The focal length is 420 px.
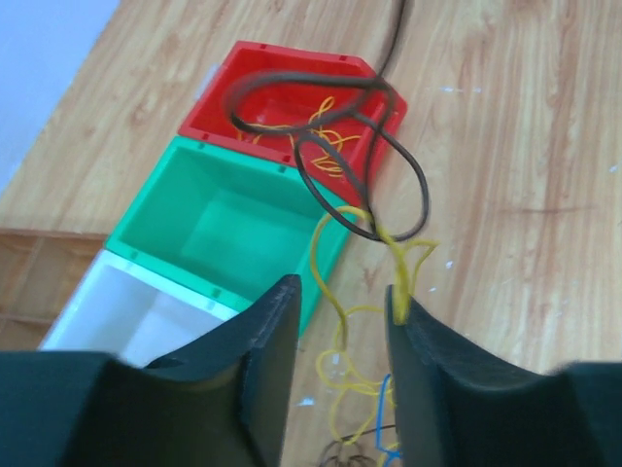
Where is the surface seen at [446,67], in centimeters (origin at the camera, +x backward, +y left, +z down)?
(-43.8, -14.5, -17.7)

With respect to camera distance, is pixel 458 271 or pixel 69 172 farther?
pixel 69 172

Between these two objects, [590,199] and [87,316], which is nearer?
[590,199]

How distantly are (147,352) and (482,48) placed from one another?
1.508 feet

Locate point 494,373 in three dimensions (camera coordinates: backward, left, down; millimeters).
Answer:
(-70, -32, 24)

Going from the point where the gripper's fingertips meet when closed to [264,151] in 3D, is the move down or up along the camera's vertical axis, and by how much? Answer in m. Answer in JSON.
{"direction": "up", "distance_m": 0.090}

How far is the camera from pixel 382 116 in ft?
1.298

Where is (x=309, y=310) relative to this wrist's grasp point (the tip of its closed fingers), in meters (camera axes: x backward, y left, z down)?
(-0.195, 0.012, 0.043)

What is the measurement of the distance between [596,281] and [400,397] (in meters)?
0.291

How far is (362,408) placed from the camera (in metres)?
0.331

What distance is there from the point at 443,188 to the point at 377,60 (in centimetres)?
18.2

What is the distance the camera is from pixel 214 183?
450 millimetres

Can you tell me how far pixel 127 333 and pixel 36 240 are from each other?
14.9 centimetres

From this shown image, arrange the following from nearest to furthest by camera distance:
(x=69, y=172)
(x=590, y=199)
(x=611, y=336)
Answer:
(x=611, y=336)
(x=590, y=199)
(x=69, y=172)

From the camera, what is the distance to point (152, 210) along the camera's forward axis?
1.293ft

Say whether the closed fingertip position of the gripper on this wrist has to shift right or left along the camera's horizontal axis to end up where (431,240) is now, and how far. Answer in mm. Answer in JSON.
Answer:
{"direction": "right", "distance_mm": 97}

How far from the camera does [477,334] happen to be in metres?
0.325

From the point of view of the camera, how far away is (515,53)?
1.374ft

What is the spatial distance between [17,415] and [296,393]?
1.120 ft

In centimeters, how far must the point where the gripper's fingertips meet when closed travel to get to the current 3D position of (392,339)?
2.9

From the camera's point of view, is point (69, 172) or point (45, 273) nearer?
point (45, 273)

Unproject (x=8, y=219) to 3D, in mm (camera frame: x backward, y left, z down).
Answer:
(-547, 374, -17)

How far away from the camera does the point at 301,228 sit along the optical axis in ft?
1.349

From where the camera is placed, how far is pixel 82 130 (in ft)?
1.882

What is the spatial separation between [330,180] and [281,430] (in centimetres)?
26.4

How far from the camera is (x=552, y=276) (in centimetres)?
32.5

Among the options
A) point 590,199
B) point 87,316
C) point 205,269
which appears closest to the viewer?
point 590,199
